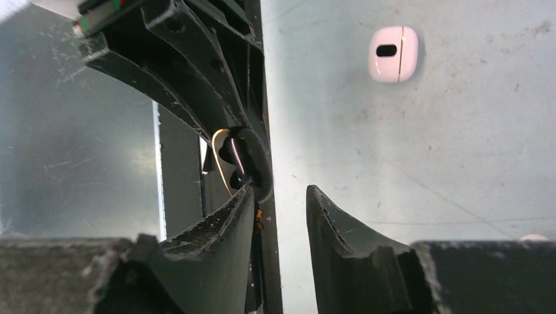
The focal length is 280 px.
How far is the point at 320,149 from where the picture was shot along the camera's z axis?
1.021 feet

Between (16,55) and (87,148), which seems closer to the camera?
(87,148)

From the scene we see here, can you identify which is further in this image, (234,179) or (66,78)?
(66,78)

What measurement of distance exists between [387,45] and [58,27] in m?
0.49

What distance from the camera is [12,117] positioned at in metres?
0.47

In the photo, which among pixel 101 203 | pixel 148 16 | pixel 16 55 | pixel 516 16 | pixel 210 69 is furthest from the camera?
pixel 16 55

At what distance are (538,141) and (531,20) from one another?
11.0 centimetres

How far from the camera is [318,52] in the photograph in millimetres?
312

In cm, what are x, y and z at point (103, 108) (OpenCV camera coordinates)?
(-25.5, -7.1, 40.5)

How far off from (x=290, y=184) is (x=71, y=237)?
35.9 cm

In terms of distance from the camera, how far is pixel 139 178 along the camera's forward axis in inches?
15.12

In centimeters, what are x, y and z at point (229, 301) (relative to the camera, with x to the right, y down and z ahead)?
(-1.6, 4.4, 8.5)

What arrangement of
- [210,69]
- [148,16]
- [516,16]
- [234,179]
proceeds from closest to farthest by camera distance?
[148,16] < [210,69] < [234,179] < [516,16]

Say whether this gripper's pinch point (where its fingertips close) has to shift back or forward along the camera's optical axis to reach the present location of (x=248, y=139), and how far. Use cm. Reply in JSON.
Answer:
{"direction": "forward", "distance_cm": 3.3}

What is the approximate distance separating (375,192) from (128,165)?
32.5 cm

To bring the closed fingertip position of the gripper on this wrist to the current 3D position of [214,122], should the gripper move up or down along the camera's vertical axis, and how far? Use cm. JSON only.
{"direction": "up", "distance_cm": 4.3}

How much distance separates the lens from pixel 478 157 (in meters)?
0.26

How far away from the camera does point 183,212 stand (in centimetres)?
36.0

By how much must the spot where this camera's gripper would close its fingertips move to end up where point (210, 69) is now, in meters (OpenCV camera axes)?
(-0.039, -0.069, 0.013)

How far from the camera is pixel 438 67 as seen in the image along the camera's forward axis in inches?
10.83

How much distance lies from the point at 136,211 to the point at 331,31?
0.34 m

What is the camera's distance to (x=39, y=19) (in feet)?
1.48

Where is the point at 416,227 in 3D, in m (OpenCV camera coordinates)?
(0.136, 0.071, 0.280)

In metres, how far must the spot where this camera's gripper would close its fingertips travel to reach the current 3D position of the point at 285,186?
0.17

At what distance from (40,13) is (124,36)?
0.46 metres

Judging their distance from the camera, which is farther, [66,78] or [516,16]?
[66,78]

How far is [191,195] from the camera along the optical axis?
1.171 ft
